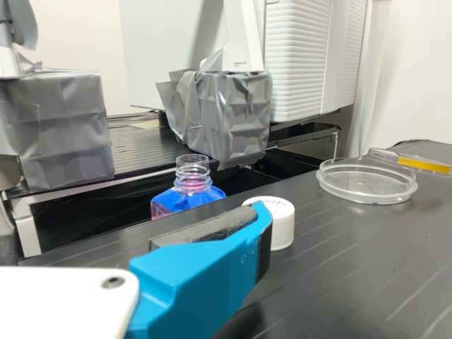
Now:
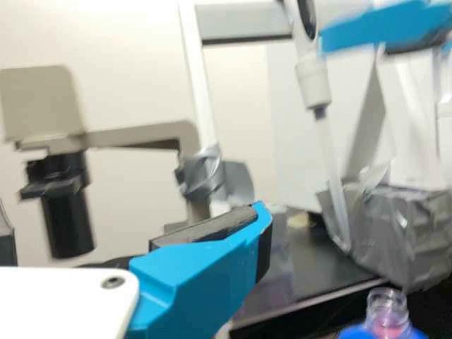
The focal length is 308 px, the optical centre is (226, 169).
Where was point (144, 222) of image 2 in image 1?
out of view
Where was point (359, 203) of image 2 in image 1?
[192, 86]
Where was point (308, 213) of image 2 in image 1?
[160, 115]
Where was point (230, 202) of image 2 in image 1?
[18, 49]
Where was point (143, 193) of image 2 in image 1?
out of view
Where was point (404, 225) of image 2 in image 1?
[223, 101]
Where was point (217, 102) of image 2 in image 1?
out of view
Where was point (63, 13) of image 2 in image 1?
out of view
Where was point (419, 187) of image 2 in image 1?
[242, 70]
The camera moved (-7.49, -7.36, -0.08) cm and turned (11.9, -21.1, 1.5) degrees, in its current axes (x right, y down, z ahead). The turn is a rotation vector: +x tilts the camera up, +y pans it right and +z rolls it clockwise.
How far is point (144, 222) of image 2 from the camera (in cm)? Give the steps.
Match in image 1: out of view, so can't triangulate
Depth by eye ≈ 111.3 cm
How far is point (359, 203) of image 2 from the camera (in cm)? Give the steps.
Match in image 1: (192, 86)
Lens distortion: small
Without the rotation = (192, 86) rotated by (-11.9, 21.1, -1.5) degrees = (306, 151)
Shift in x = 306 − 359 = -53 px
Pixels from centre = 306 − 226 = 80 px
Depth = (focal length × move right − pixels from centre × move ahead) ÷ shift = (308 × (-7.49) − 80 × (-0.08)) ÷ (-53) = (-2306.92 − (-6.4)) ÷ (-53) = -2300.52 ÷ (-53) = 43.4 cm
